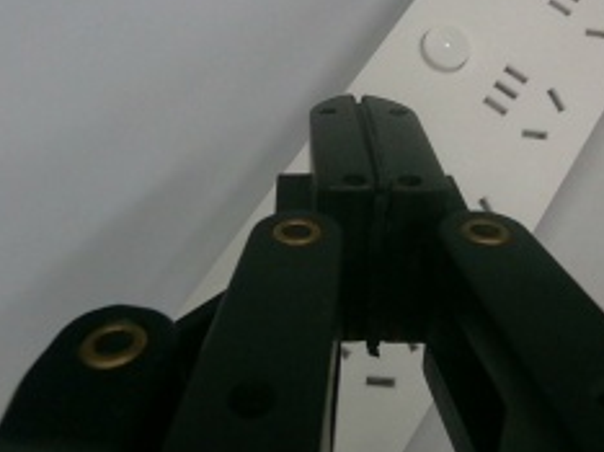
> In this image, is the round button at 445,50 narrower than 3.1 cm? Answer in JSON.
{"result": true}
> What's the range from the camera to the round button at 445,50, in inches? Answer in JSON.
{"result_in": 6.8}
